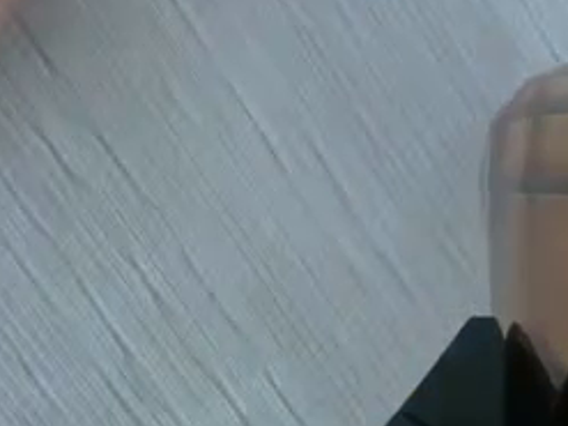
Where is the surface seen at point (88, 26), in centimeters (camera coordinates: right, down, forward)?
(-8.1, -8.0, 34.1)

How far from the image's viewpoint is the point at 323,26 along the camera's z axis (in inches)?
13.04

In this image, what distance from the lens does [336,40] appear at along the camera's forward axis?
1.082 feet

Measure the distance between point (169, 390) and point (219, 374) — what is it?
21 mm

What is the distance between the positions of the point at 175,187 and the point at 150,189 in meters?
0.010

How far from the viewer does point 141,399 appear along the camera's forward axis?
1.063ft

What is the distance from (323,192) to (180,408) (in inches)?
4.22

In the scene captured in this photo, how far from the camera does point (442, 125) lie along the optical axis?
32.0 centimetres

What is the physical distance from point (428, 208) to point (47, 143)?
163 mm

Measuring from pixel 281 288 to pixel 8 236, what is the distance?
0.115m

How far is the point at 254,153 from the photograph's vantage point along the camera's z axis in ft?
1.076

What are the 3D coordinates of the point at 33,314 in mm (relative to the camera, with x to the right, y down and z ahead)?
(-101, 42, 334)

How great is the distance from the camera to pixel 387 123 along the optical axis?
1.061 feet

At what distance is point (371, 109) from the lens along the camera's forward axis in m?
0.325

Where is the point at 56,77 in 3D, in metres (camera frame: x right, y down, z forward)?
(-0.093, -0.057, 0.341)

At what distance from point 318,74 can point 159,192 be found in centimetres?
8.4

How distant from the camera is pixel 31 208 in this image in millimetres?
338

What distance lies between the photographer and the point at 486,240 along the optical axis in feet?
1.023
